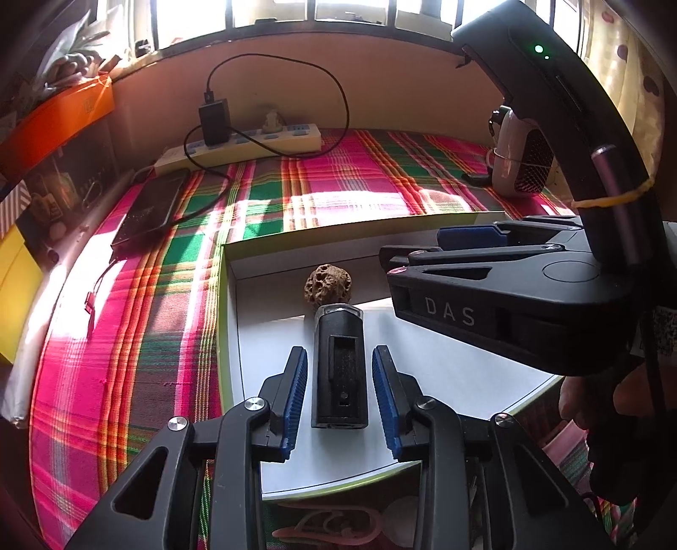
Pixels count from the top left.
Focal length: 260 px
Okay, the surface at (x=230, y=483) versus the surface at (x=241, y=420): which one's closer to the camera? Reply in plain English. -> Between the surface at (x=230, y=483) and the surface at (x=241, y=420), the one that comes first in depth is the surface at (x=230, y=483).
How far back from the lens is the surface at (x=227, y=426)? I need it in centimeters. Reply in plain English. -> The distance between the camera and the surface at (x=227, y=426) comes out to 6.5 centimetres.
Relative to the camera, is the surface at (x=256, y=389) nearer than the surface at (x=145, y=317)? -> yes
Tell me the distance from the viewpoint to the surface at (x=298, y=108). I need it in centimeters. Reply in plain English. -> The surface at (x=298, y=108) sits 38.0 centimetres from the camera.
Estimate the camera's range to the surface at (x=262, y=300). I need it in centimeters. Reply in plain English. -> In this image, the depth of the surface at (x=262, y=300) is roughly 17.0 centimetres.
